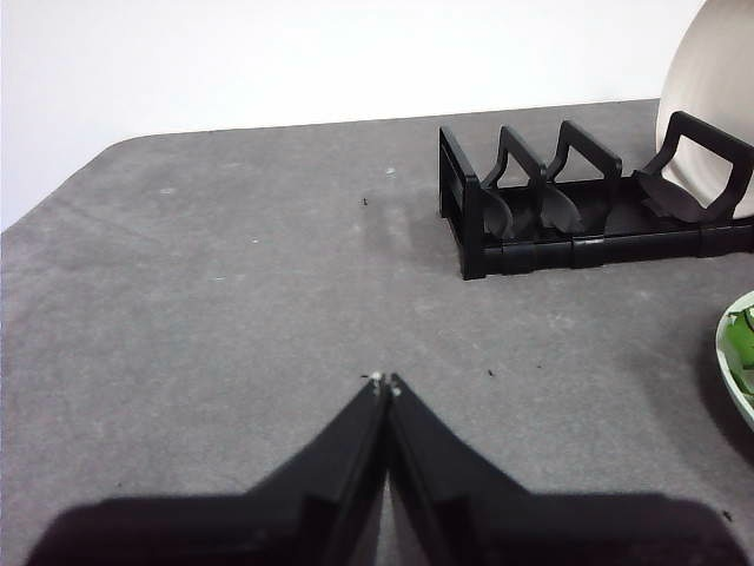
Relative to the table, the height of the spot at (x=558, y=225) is 0.017 meters.
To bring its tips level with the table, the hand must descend 0.122 meters.
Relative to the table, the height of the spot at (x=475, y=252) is 0.020 meters.
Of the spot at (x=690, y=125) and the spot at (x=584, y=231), the spot at (x=584, y=231) is lower.
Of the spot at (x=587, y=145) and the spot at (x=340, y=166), the spot at (x=340, y=166) is lower.
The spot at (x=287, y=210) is 0.000 meters above the table.
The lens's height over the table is 0.217 meters.
